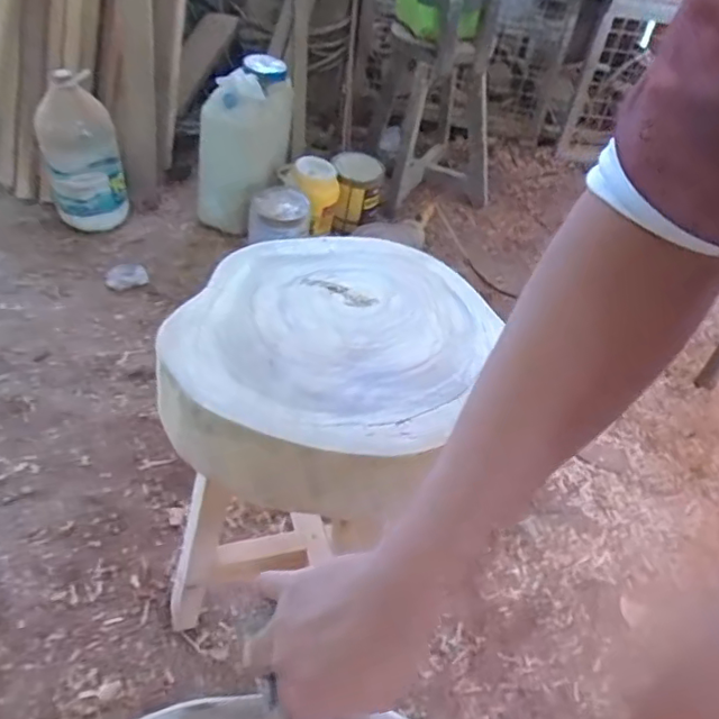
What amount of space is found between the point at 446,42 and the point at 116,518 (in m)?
1.586

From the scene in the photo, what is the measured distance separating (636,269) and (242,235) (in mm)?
1671

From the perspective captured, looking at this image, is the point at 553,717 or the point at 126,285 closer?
the point at 553,717

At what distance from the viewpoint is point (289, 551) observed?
98.0cm

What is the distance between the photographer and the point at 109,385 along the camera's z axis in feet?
4.395

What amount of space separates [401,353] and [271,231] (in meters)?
0.998

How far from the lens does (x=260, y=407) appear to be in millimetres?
608

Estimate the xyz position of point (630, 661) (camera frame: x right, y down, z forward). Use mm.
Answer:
(445, 495, 1029)

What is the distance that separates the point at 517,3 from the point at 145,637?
2488mm

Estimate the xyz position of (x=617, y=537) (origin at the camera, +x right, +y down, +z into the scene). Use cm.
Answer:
(48.5, 33.5, 117.9)

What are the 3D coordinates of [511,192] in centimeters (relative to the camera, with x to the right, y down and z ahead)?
(58.8, -64.5, 242.2)

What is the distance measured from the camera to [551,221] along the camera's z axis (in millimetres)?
2196

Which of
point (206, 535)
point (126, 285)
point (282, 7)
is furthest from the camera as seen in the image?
point (282, 7)

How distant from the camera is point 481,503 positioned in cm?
31.8

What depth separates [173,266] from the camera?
170.4cm

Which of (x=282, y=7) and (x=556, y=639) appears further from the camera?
(x=282, y=7)

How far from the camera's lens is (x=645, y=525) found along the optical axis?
1.210 metres

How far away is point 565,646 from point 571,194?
1.877 metres

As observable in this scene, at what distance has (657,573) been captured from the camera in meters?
1.139

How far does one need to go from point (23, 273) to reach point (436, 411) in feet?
4.544

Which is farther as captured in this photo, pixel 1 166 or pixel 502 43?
pixel 502 43

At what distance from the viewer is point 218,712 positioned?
1.383 ft

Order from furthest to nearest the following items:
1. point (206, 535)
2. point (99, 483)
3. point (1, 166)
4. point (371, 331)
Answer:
point (1, 166) > point (99, 483) > point (206, 535) > point (371, 331)
